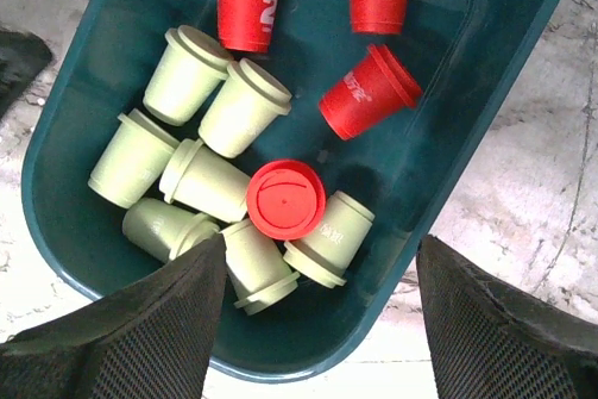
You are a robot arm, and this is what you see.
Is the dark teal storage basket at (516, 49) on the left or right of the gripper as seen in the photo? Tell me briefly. Right, I think.
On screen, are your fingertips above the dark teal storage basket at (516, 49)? No.
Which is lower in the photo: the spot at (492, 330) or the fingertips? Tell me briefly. The spot at (492, 330) is lower in the photo.
